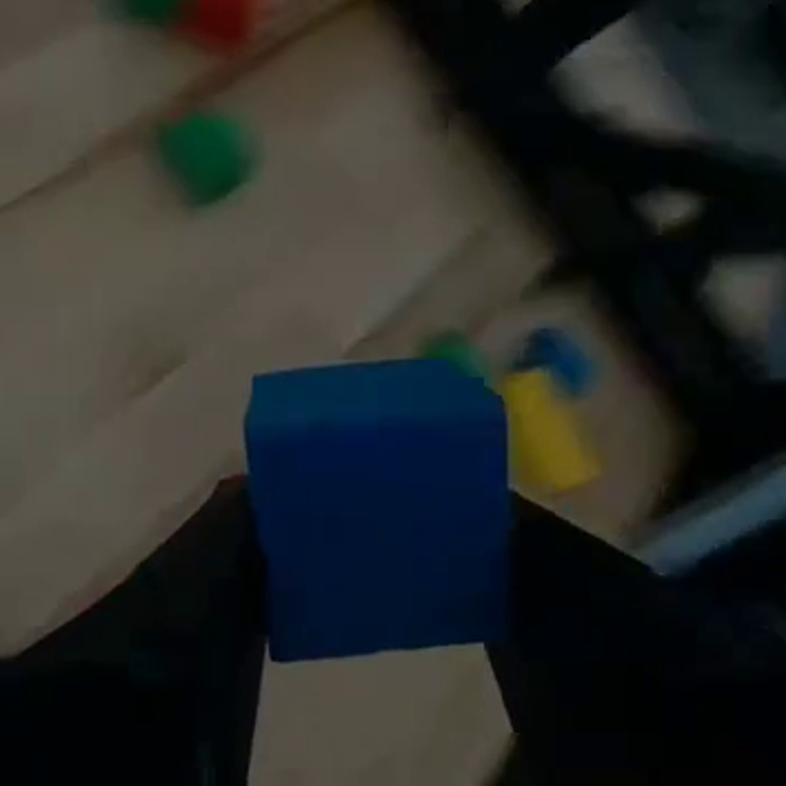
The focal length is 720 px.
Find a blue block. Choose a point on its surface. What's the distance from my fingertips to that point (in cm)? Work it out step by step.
Where the fingertips would meet: pixel (378, 520), depth ≈ 11.0 cm
Blue block: pixel (378, 438), depth ≈ 8.1 cm
Ahead = object depth - fingertip depth = 8.1 - 11.0 = -2.9 cm
Right of the fingertips ≈ -0.3 cm
Down from the fingertips ≈ -1.4 cm
Total distance = √(ahead² + right² + down²) = √((-2.9)² + (-0.3)² + (-1.4)²) = 3.2 cm
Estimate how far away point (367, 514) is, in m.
0.08
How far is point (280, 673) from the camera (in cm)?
29.9
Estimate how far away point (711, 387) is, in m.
0.46
